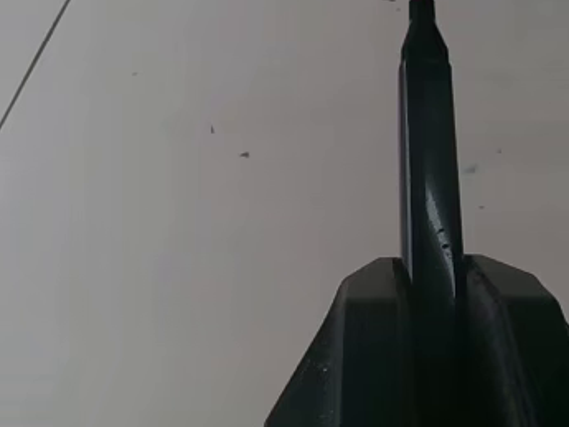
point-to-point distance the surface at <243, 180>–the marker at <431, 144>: 11.6cm
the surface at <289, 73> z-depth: 23.1cm
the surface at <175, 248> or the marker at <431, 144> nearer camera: The marker at <431, 144>
